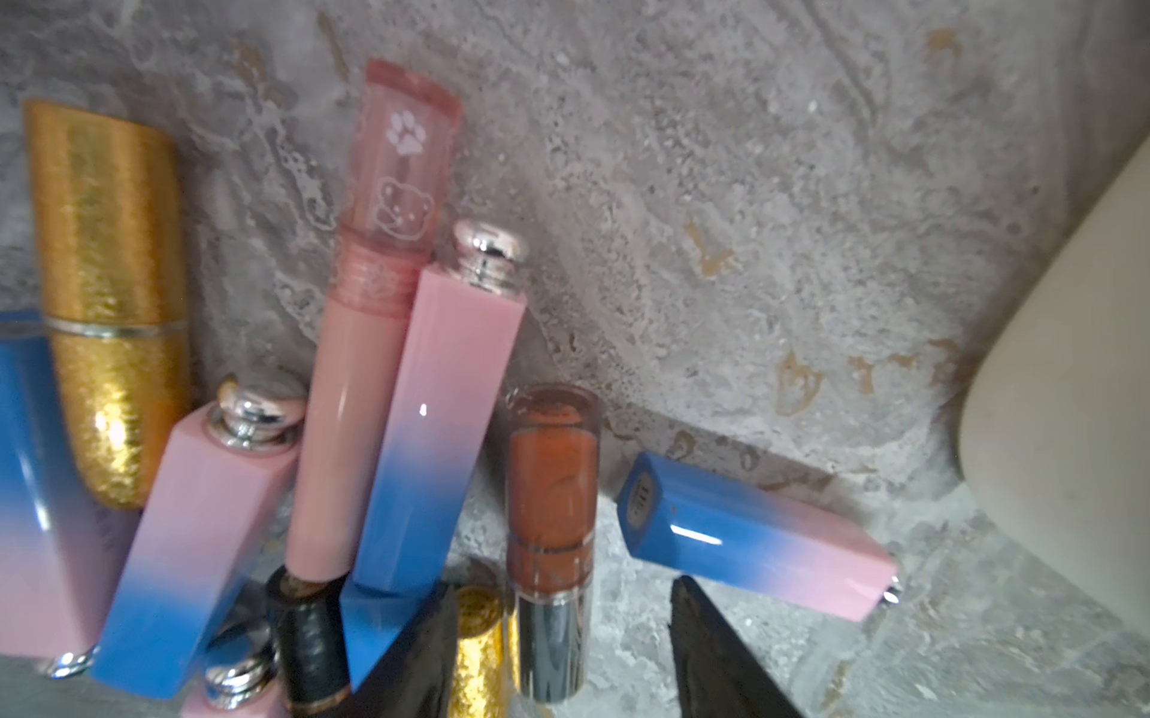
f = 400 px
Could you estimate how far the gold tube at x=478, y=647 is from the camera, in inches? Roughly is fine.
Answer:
Approx. 4 inches
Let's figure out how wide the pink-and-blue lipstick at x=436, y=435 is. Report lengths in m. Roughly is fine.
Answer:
Approx. 0.02 meters
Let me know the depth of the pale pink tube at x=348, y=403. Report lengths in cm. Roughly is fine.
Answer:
Approx. 8 centimeters
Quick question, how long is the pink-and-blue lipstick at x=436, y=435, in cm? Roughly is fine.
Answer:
Approx. 8 centimeters
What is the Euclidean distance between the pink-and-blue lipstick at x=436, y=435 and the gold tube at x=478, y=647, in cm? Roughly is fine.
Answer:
Approx. 6 centimeters
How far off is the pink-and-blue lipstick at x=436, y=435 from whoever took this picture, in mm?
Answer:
Approx. 81 millimeters
